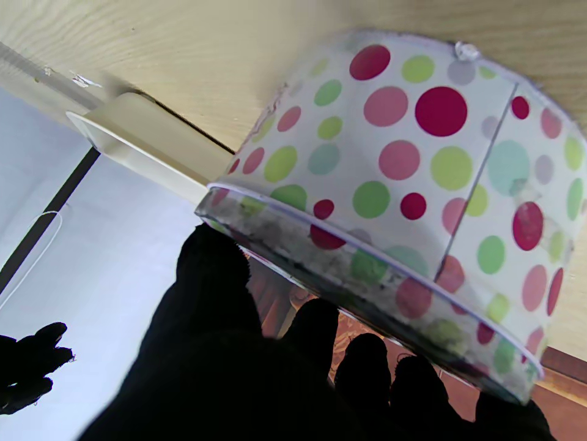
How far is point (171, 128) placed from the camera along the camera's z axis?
0.285 metres

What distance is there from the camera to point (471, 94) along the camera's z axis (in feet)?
0.278

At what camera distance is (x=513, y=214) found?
8.1 centimetres

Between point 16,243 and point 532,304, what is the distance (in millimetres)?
1139

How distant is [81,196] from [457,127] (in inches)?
43.08

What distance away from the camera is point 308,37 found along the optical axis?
0.120 m

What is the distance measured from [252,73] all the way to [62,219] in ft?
3.293

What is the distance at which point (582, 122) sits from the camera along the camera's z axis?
0.090 meters

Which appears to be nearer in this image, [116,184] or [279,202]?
[279,202]

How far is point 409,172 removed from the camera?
0.081 m

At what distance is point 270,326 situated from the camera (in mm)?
925

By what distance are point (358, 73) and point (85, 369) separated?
127.4cm

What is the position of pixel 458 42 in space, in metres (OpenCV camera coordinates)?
(0.045, -0.049, 0.088)

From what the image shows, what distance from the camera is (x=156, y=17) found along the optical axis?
16.3 cm

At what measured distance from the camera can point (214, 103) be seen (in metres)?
0.226

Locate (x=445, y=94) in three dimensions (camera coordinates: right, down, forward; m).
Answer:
(0.040, -0.033, 0.085)

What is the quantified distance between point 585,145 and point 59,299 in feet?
3.927

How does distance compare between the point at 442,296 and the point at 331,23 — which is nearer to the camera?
the point at 442,296

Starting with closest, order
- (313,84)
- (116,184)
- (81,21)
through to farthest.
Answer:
1. (313,84)
2. (81,21)
3. (116,184)

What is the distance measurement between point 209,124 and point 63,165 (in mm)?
865

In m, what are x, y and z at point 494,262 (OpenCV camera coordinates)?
(0.050, 0.010, 0.078)

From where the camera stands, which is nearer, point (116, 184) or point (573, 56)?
point (573, 56)

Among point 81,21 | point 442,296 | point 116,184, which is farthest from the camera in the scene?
point 116,184
